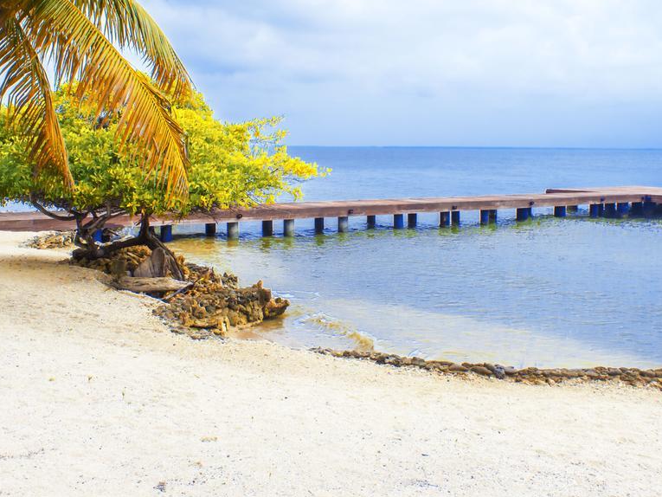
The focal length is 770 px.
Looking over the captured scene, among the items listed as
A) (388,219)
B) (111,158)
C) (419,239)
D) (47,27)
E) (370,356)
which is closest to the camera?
(47,27)

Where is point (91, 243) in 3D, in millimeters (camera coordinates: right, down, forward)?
(-4255, -92, 13729)

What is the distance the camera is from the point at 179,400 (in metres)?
6.41

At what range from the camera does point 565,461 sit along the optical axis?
5.53m

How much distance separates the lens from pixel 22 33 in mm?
8619

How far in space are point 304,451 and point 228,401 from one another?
1387mm

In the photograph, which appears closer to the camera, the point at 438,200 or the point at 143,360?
the point at 143,360

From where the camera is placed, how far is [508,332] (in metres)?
13.0

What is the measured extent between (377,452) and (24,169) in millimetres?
8917

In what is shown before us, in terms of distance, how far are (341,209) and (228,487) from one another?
23.4 meters

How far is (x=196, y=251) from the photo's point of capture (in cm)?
2221

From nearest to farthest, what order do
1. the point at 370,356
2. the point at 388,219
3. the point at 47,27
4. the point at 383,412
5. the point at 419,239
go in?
the point at 383,412, the point at 47,27, the point at 370,356, the point at 419,239, the point at 388,219

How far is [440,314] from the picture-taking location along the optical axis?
1416cm

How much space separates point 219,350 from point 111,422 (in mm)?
3382

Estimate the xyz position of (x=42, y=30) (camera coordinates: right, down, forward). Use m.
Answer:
(-3.04, -2.29, 8.02)

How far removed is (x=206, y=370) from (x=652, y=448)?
410 centimetres

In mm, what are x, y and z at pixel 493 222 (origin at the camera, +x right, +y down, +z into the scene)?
(6754, -1076, 32044)

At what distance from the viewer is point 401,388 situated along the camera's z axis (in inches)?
315

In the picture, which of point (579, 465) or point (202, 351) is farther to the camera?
point (202, 351)

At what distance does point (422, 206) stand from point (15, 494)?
85.3 ft

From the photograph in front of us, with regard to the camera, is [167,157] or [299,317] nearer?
[167,157]

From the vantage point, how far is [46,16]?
309 inches

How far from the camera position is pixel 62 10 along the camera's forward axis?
7838 millimetres
